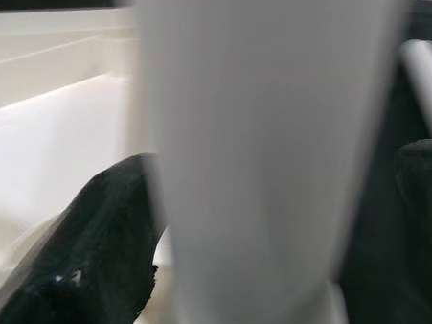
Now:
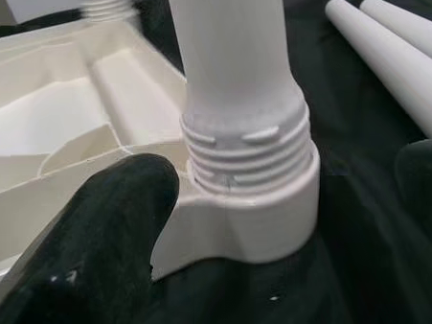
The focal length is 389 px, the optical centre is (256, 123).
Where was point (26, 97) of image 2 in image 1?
[68, 88]
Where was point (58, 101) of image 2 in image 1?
[98, 104]
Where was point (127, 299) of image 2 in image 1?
on the gripper
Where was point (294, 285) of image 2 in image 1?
out of view
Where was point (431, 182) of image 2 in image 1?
on the gripper
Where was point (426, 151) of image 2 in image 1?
on the gripper
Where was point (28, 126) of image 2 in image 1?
[58, 130]
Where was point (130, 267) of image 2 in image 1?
on the gripper
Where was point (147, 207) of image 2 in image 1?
on the gripper
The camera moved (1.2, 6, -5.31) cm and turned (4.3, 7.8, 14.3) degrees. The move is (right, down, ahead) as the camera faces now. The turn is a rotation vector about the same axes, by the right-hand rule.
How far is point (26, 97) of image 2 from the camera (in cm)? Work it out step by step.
In image 1: (68, 88)
Lens distortion: small
Without the rotation = (68, 88) rotated by (-4.3, -7.8, -14.3) degrees = (-1, 174)
Shift in y = 174 - 97 = 77 px
Pixels from centre = 174 - 123 = 51 px
Depth = (focal length * move down - pixels from centre * move ahead) / shift = (389 * 6 - 51 * (-5.31)) / 77 = (2334 - (-270.81)) / 77 = 2604.81 / 77 = 33.8 cm
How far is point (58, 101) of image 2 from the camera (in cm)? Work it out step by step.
In image 1: (98, 104)
Lens distortion: small
Without the rotation = (98, 104) rotated by (-4.3, -7.8, -14.3) degrees = (36, 182)
Shift in y = 182 - 101 = 81 px
Pixels from centre = 182 - 123 = 59 px
Depth = (focal length * move down - pixels from centre * move ahead) / shift = (389 * 6 - 59 * (-5.31)) / 81 = (2334 - (-313.29)) / 81 = 2647.29 / 81 = 32.7 cm
